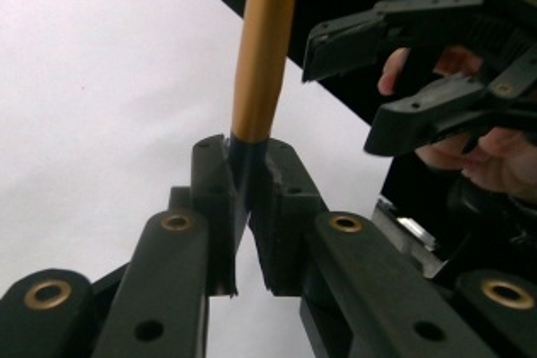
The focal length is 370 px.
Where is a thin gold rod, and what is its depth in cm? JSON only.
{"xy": [261, 23], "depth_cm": 7.8}
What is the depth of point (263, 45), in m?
0.081
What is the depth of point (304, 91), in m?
0.465
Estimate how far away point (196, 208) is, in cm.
8.8
